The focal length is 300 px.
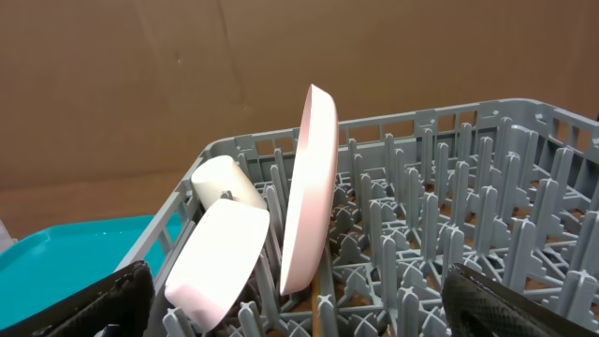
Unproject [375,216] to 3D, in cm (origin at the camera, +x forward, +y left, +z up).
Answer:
(28.2, -7.3, -4.6)

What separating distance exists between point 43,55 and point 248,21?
0.407 m

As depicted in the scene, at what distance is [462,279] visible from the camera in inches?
3.32

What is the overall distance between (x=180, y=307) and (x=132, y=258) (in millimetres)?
56

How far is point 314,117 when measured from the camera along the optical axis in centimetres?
21.9

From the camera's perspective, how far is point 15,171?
2.338 feet

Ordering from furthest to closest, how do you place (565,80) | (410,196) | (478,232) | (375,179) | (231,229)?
(565,80), (375,179), (410,196), (478,232), (231,229)

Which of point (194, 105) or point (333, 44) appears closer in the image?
point (333, 44)

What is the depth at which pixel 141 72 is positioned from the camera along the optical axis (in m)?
0.575

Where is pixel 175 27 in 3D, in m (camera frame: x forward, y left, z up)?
(0.532, 0.214, 0.246)

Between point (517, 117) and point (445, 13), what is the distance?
0.203 metres

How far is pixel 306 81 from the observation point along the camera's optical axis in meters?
0.562

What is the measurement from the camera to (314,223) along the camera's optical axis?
0.196 metres

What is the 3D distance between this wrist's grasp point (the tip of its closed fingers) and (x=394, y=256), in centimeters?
16.9

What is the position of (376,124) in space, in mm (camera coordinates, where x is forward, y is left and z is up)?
(459, -120, 64)

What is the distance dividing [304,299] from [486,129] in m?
0.373

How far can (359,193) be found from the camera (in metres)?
0.419

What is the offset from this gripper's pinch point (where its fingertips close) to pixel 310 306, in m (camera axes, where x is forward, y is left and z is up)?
(0.193, -0.013, -0.098)

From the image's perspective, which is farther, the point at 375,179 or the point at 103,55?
the point at 103,55

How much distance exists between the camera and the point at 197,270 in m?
0.240

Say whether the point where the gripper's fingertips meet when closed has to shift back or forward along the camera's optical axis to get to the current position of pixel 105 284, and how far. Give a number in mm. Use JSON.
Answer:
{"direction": "back", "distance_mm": 20}

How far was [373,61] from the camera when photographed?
0.536 metres

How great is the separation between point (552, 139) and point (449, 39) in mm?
229

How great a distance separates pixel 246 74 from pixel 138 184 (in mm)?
328

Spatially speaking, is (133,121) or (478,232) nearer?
(478,232)

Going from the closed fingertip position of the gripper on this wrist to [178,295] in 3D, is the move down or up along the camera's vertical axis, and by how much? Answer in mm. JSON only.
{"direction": "down", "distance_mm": 65}

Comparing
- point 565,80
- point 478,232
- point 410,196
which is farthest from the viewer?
point 565,80
